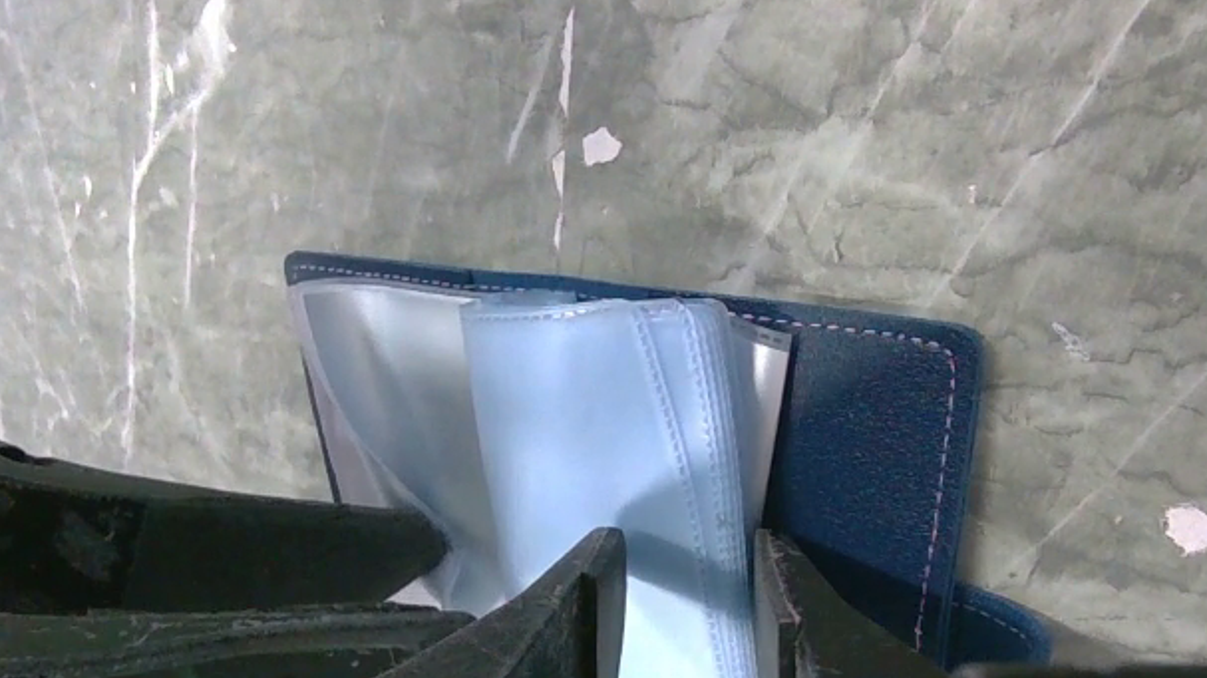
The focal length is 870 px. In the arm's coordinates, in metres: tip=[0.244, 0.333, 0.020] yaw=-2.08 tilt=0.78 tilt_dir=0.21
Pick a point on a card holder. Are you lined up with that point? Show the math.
Card holder: at (867, 484)
Going straight down, the gripper lands at: (695, 550)
Gap right in the image ~ 0.028 m
Gap up in the image ~ 0.015 m
Image right, in the arm's axes = (cos(yaw), sin(yaw)) = (cos(-2.08), sin(-2.08)) = (-0.487, -0.873)
Image up, in the arm's axes = (-sin(yaw), cos(yaw)) = (0.873, -0.487)
Move = gap right * image right + gap up * image up = 0.028 * (-0.487, -0.873) + 0.015 * (0.873, -0.487) = (-0.001, -0.032) m
Goal = tip + move = (0.244, 0.333) + (-0.001, -0.032) = (0.243, 0.301) m
Length of the move = sqrt((-0.001)**2 + (-0.032)**2) = 0.032 m
Lined up (within 0.02 m)? 0.032 >= 0.02, so no
